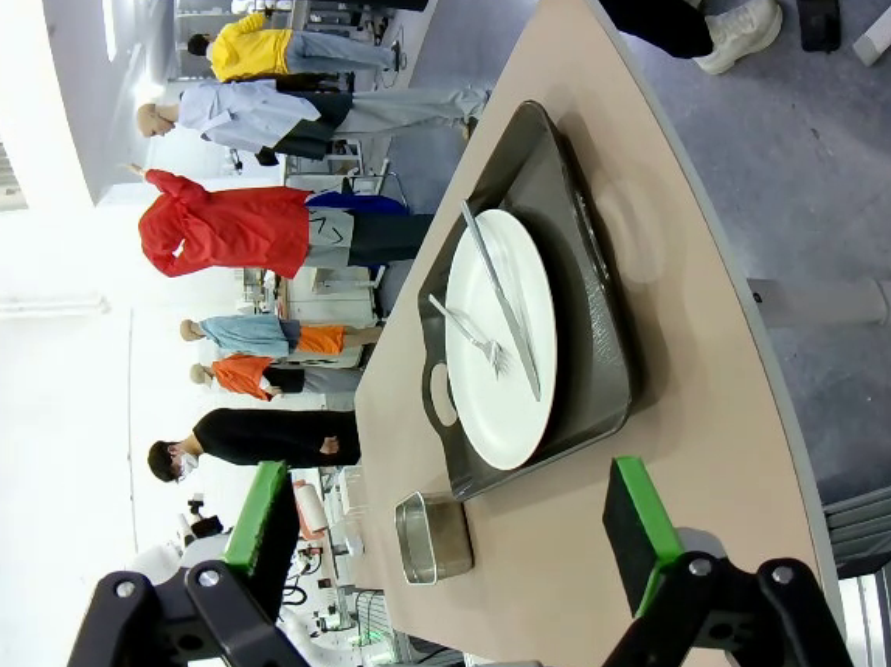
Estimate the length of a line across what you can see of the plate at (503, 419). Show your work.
Actual span ~ 25.2 cm
Edge pixels: (501, 211), (501, 469)
Span in the image = 469 - 211 = 258 px
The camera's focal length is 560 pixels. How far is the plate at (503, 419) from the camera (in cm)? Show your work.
Distance from the camera = focal length * actual span / span in the image = 560 * 25.2 / 258 = 54.7 cm
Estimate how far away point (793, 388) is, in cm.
113.2
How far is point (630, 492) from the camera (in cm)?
11.7
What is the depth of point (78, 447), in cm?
358.9
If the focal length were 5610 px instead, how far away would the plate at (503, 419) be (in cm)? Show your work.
Distance from the camera = focal length * actual span / span in the image = 5610 * 25.2 / 258 = 548.0 cm
